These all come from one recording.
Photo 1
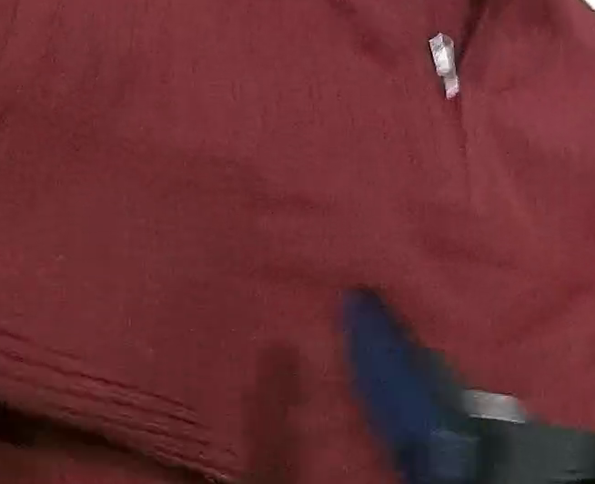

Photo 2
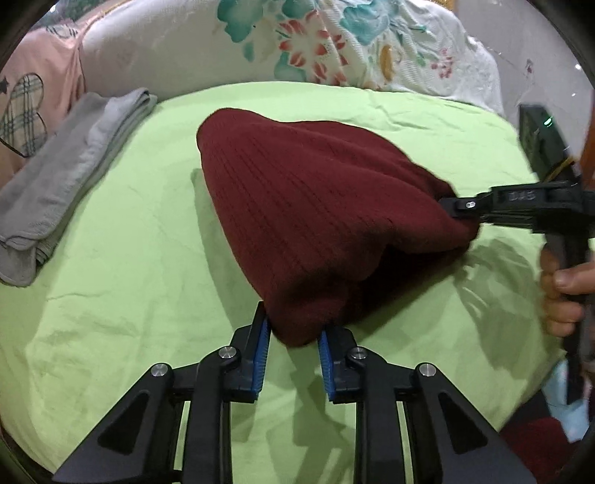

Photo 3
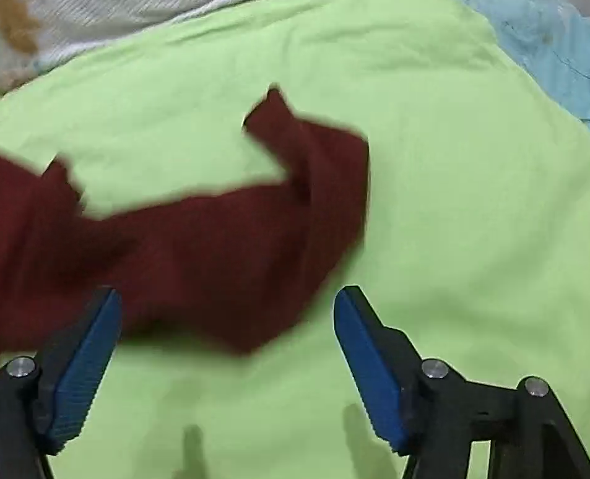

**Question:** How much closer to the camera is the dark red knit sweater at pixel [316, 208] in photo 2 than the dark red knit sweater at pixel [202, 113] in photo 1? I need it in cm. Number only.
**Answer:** 4.3

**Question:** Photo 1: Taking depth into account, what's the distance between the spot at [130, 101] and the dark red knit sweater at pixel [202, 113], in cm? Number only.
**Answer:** 2.1

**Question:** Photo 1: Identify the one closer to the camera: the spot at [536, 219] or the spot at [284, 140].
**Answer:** spot at [284, 140]

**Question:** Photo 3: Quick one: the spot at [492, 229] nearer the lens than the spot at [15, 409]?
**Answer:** No.

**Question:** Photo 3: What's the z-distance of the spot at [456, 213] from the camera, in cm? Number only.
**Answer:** 23.0

